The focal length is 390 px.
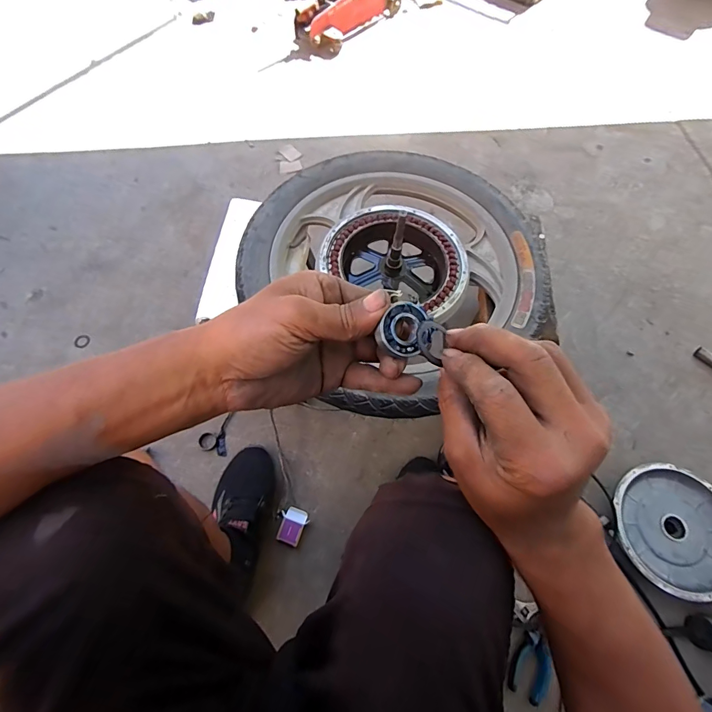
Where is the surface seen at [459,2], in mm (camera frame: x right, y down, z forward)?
(359, -1221, 1362)

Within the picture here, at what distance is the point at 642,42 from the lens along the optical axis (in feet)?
4.16

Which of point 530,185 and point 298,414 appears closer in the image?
point 298,414

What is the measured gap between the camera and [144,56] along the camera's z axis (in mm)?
1240

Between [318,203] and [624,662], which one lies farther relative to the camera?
[318,203]

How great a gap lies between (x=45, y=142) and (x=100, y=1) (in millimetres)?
647

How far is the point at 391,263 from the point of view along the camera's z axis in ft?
1.87

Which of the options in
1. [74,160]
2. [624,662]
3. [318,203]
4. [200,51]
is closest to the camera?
[624,662]

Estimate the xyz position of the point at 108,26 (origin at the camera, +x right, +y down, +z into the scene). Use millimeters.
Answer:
(-794, -1054, 1264)

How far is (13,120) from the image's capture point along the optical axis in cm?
107.4

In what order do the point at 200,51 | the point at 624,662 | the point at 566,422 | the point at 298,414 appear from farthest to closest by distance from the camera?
the point at 200,51 > the point at 298,414 > the point at 624,662 > the point at 566,422

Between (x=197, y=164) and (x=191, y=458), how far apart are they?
0.75 m

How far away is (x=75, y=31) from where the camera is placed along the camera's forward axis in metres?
1.22

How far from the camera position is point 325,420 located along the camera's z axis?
0.78 m

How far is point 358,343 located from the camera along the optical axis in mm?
275

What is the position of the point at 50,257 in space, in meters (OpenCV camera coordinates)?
(-0.704, -0.227, 0.908)

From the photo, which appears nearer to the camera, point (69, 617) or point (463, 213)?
point (69, 617)

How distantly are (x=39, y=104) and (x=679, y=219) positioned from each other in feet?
5.70

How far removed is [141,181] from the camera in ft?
3.29

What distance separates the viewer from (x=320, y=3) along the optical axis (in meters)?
1.17

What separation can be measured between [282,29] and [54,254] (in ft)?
3.33

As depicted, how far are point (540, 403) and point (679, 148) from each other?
1.33 metres

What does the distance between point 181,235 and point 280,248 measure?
50.9 centimetres
